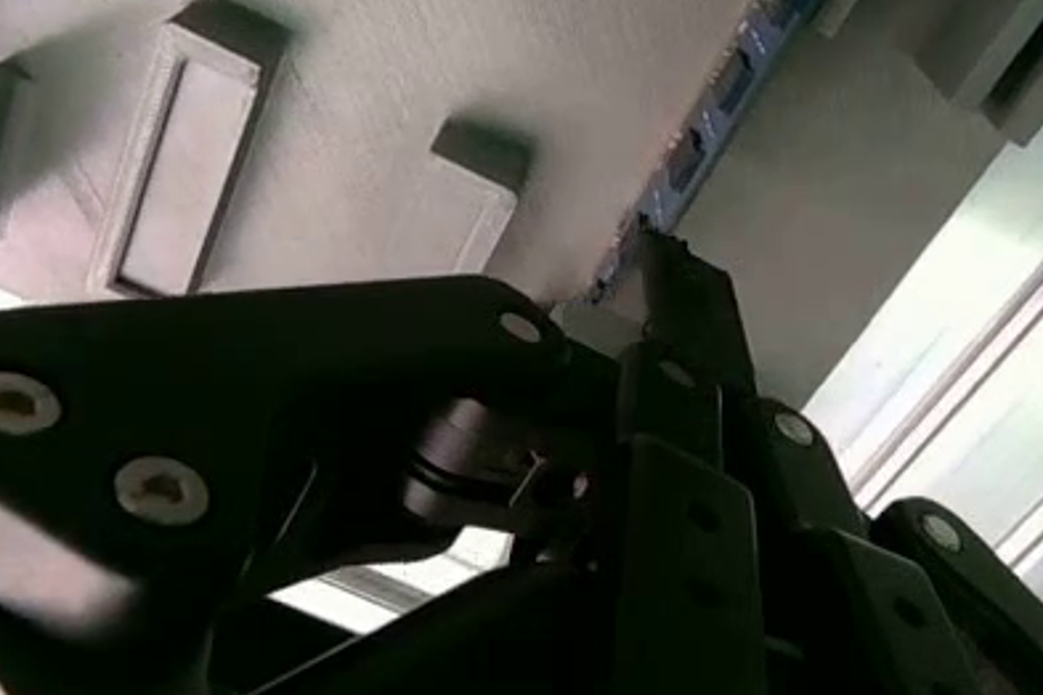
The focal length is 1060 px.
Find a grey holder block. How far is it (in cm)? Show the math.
Location: (218, 51)
Endpoints: (133, 135), (237, 173)
Apparent size = sqrt((237 - 133)^2 + (173 - 135)^2) = 111 px
Physical size: about 1.8 cm
Depth = focal length * physical size / apparent size = 1060 * 1.8 / 111 = 17.2 cm
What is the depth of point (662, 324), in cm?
14.0
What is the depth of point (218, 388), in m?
0.09
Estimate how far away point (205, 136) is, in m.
0.18
